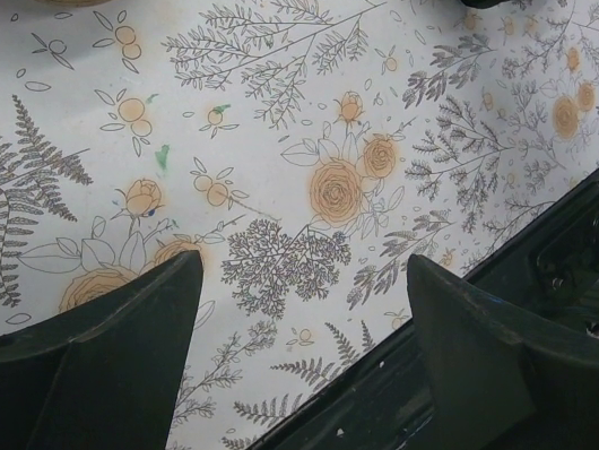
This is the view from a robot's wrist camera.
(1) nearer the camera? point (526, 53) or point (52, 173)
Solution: point (52, 173)
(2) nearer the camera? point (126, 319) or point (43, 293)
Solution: point (126, 319)
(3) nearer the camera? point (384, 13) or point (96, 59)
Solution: point (96, 59)
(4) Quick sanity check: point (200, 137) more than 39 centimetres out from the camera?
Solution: no
